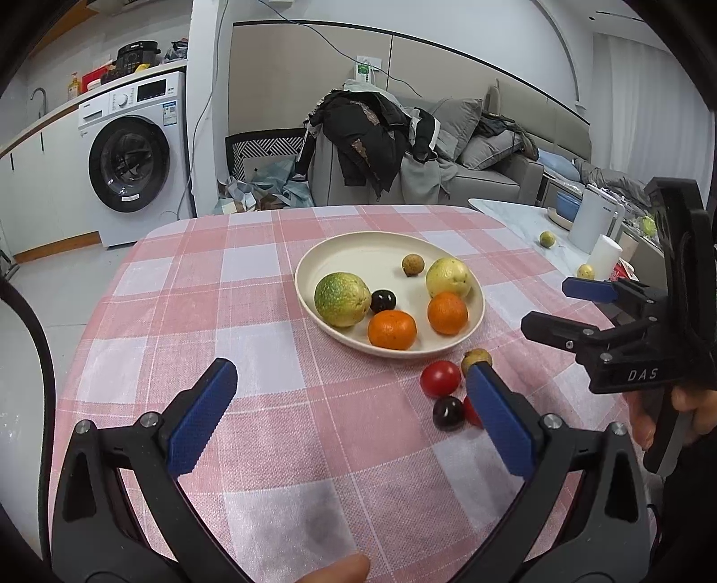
I need the pink checked cloth at (327, 454) at the yellow-green fruit at (449, 274). Do I move it left or right in the picture?
right
Relative to the brown fruit at (474, 353), where is the green fruit at (342, 296) along the camera's left/right, up/down and forward/back axes? Answer in centimeters.
left by 10.8, up by 4.7, forward by 1.3
Moving the yellow-green fruit at (449, 274) so it sits at the pink checked cloth at (327, 454): farther from the camera, or closer to the camera?
closer
Does moving the cream plate at (372, 256) to where the pink checked cloth at (327, 454) is mean moving it farther from the camera or closer to the camera?
closer
Is the green fruit at (342, 296) too broad to fit between fingers with a 7.6 cm opening? Reply YES or NO.
NO.
Which vertical direction in the frame gets the brown fruit at (474, 353) over to the pink checked cloth at (327, 454)?
down
To get the cream plate at (372, 256) to the brown fruit at (474, 353), which way does it have to go in the frame: down or up?
down
